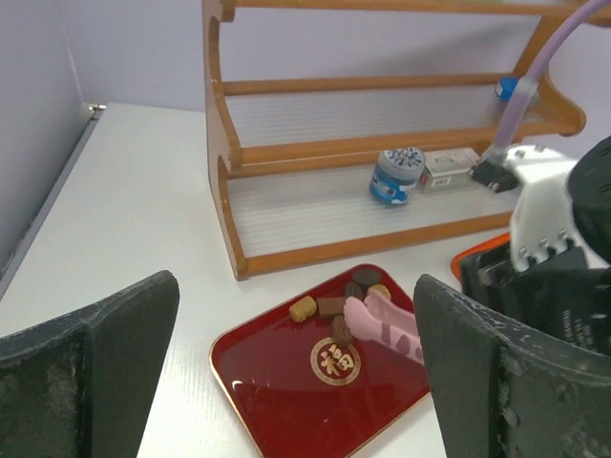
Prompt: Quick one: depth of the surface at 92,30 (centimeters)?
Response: 61.4 centimeters

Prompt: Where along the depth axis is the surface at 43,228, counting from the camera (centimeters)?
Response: 51.6 centimeters

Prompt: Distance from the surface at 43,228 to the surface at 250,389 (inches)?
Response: 13.1 inches

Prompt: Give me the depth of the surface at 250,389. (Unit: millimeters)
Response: 417 millimeters

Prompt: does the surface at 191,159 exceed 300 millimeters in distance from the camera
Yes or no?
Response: yes

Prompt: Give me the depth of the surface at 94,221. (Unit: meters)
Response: 0.532 meters

